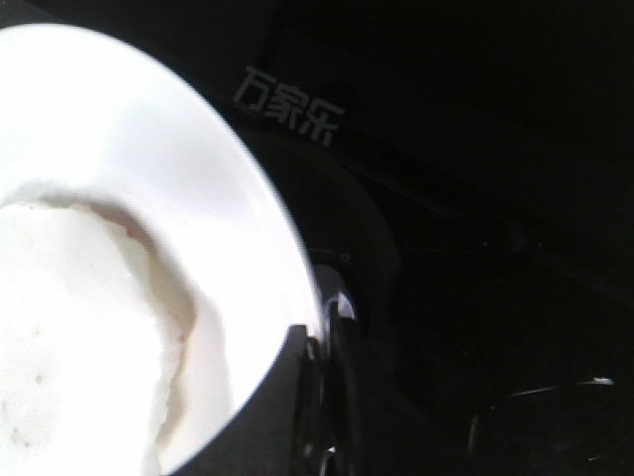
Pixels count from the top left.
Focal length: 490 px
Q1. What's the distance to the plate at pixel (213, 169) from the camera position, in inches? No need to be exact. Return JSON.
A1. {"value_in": 6}

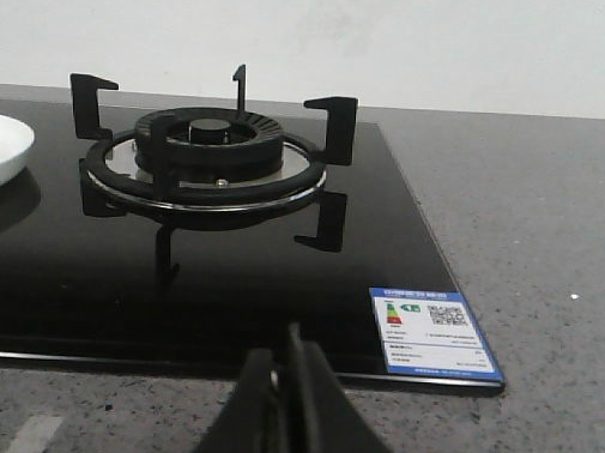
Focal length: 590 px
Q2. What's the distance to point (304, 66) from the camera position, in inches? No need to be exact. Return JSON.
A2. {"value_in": 27}

